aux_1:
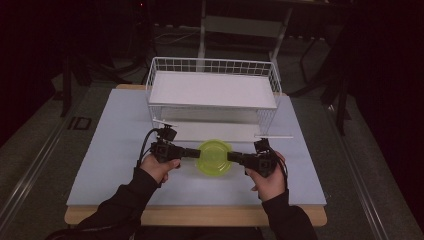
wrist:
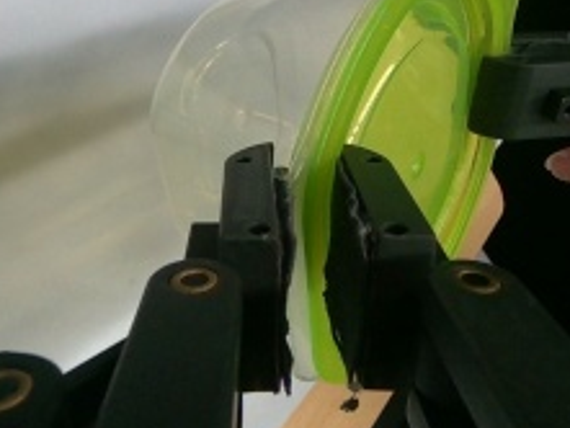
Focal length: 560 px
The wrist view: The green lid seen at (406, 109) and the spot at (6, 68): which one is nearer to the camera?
The green lid seen at (406, 109).
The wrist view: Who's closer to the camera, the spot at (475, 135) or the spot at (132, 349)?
The spot at (132, 349).
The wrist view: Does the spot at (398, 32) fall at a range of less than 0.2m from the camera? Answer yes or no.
Yes.
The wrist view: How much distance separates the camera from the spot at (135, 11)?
About 0.263m.
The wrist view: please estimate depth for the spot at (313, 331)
About 0.123m.
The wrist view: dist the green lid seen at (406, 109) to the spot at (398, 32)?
About 0.022m.
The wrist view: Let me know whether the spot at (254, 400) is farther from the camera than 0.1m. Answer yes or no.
Yes.
